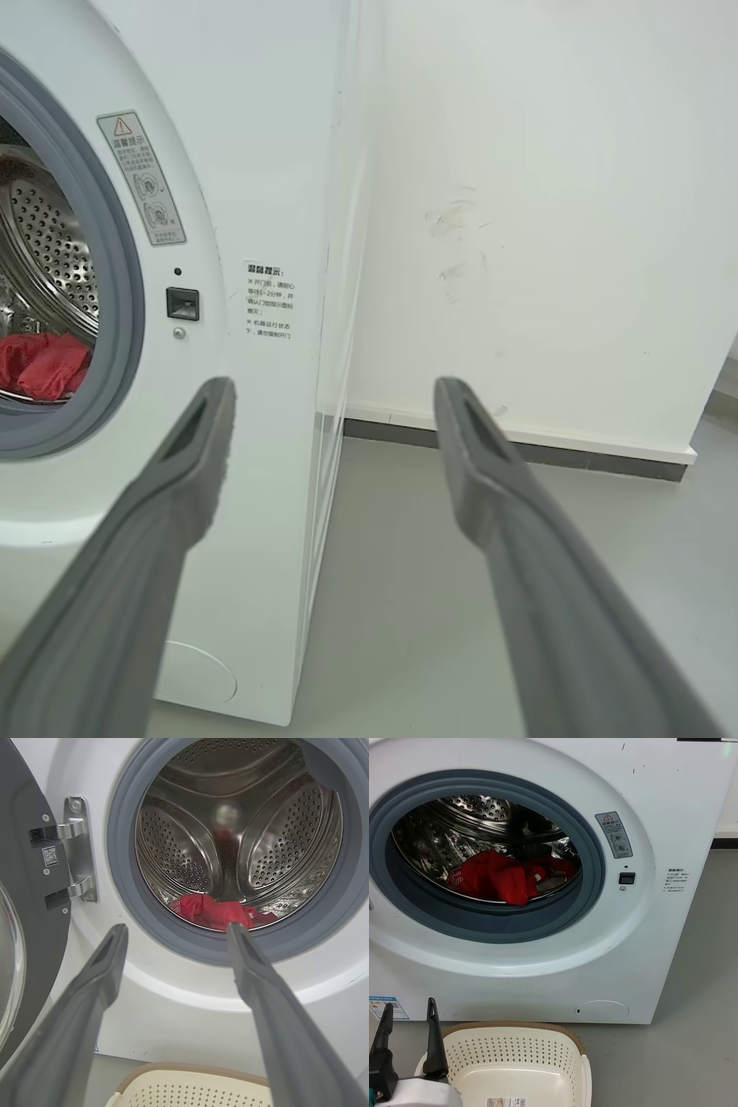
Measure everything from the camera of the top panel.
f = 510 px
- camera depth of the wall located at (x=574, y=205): 85.5 centimeters
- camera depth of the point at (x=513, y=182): 84.7 centimeters
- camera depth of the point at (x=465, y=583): 77.3 centimeters
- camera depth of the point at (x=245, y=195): 28.9 centimeters
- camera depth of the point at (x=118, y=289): 33.8 centimeters
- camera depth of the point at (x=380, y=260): 91.6 centimeters
